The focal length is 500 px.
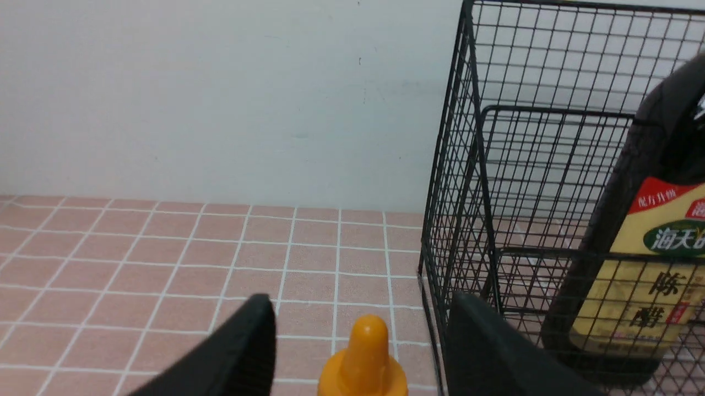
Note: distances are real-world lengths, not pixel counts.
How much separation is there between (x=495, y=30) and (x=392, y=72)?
0.10 meters

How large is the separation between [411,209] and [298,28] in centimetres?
23.8

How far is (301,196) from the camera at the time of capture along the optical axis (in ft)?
1.82

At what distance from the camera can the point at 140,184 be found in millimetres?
539

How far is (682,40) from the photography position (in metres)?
0.41

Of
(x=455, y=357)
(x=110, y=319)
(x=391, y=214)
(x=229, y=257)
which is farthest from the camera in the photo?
(x=391, y=214)

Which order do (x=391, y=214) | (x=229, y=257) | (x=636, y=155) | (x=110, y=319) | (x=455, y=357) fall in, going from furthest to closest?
1. (x=391, y=214)
2. (x=229, y=257)
3. (x=110, y=319)
4. (x=636, y=155)
5. (x=455, y=357)

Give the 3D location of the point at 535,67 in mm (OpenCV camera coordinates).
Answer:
(163, -124, 450)

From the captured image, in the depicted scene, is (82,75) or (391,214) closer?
(82,75)

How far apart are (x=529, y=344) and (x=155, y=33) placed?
44.5cm

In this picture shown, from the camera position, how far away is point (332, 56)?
45.6cm

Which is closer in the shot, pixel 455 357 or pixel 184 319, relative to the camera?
pixel 455 357

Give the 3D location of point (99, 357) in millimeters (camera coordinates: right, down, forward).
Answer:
(-187, 113, 366)

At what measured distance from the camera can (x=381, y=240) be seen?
1.760 ft

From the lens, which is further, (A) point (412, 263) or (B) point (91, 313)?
(A) point (412, 263)

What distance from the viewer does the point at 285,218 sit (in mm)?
553

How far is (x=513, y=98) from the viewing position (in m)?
0.47

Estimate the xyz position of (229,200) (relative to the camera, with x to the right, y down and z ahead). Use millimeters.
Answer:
(-139, -4, 556)

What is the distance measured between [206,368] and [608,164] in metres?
0.53

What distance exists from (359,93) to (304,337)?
0.763 feet

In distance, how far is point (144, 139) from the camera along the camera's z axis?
506 millimetres

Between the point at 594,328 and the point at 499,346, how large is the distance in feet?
0.80

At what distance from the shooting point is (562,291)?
11.94 inches
